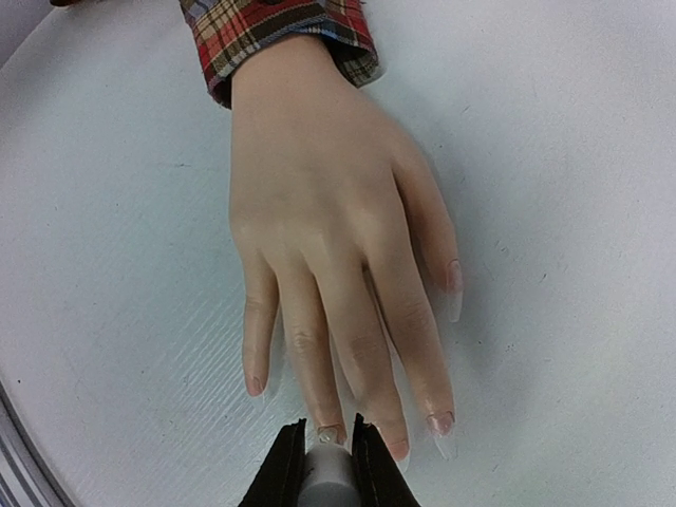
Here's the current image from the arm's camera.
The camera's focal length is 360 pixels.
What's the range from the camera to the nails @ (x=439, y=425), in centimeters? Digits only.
12
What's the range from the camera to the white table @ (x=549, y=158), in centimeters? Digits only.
16
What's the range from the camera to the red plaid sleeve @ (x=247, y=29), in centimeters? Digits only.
14
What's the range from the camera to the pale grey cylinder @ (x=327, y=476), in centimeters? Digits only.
7
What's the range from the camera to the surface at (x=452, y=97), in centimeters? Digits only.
17
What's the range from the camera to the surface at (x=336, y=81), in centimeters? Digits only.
15
